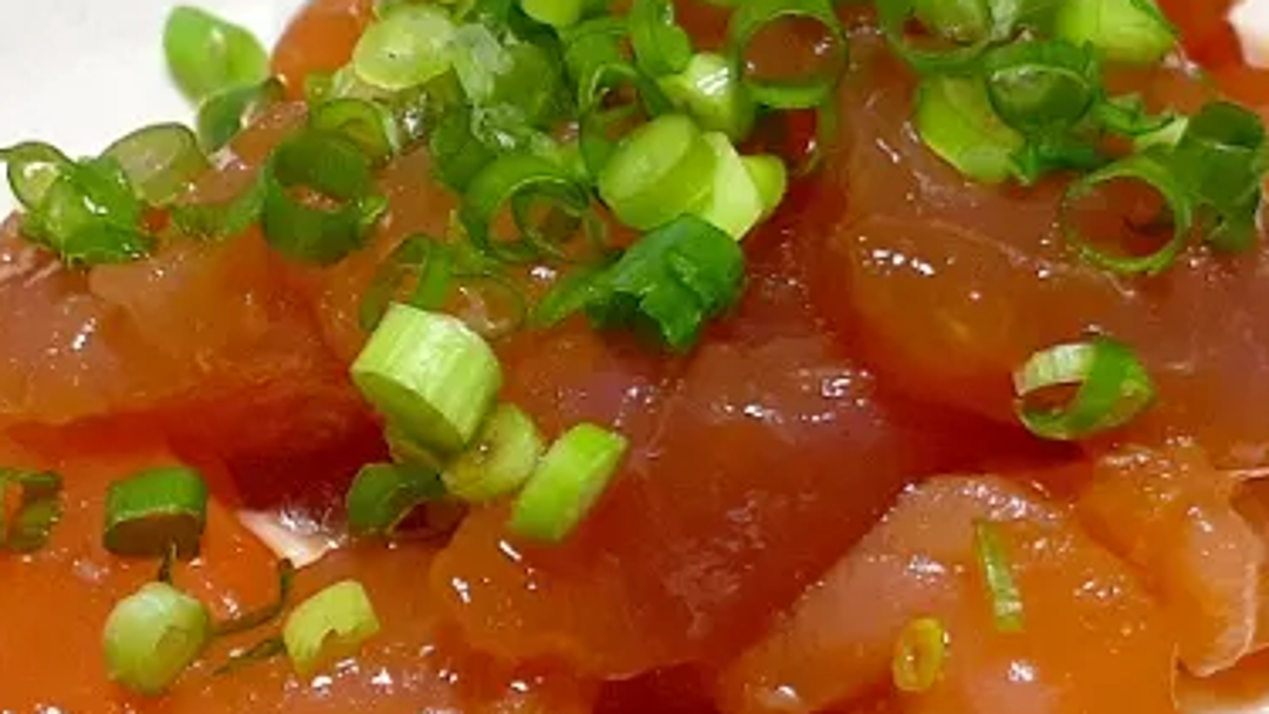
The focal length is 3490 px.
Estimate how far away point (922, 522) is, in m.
0.226
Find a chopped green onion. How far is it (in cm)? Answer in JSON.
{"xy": [671, 282], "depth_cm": 22.5}
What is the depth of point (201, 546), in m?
0.235
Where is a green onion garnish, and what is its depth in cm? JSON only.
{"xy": [428, 377], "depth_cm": 22.4}
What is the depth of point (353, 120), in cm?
24.2
